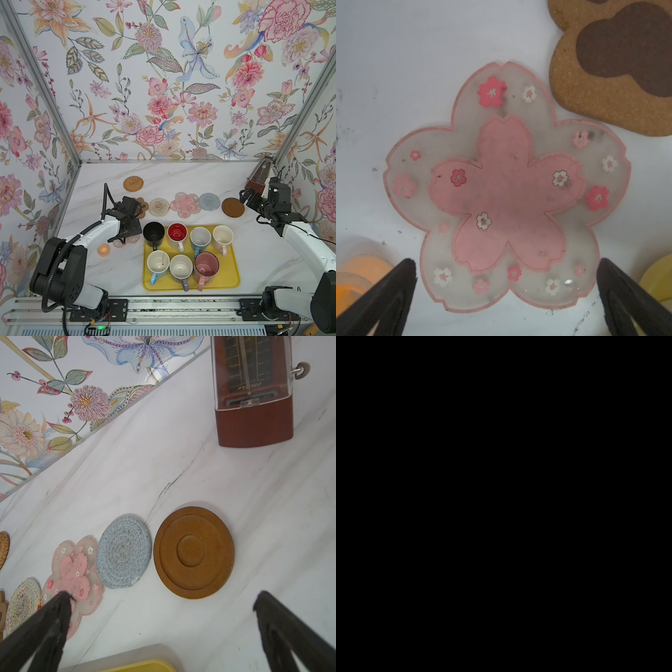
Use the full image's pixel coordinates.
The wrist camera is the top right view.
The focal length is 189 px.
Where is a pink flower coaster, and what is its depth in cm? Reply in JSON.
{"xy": [505, 189], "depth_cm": 12.4}
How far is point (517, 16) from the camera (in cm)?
11.3
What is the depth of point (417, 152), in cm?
12.3
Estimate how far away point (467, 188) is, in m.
0.125
